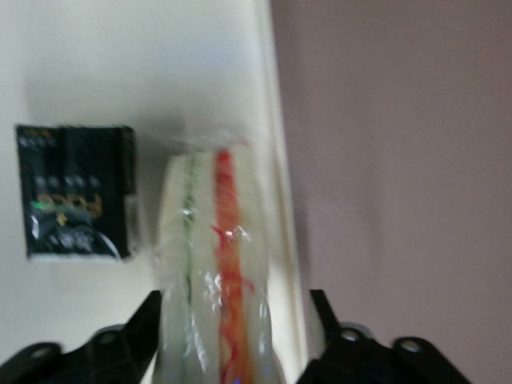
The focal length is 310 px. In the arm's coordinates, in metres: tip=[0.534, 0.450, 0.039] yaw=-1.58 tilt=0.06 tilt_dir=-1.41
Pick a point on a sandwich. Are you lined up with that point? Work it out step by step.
Sandwich: at (214, 264)
Spot straight below the gripper: (240, 298)
Offset right in the image ≈ -0.009 m
Offset up in the image ≈ 0.027 m
Image right, in the arm's axes = (cos(yaw), sin(yaw)) = (cos(-1.58), sin(-1.58)) = (-0.009, -1.000)
Image up, in the arm's axes = (-sin(yaw), cos(yaw)) = (1.000, -0.009)
Move = offset right · image right + offset up · image up = -0.009 · (-0.009, -1.000) + 0.027 · (1.000, -0.009) = (0.027, 0.009) m
New position = tip + move = (0.534, 0.450) + (0.027, 0.009) = (0.561, 0.459) m
Distance to move = √(0.027² + 0.009²) = 0.028 m
Lined up (within 0.02 m)? 0.028 ≥ 0.02, so no
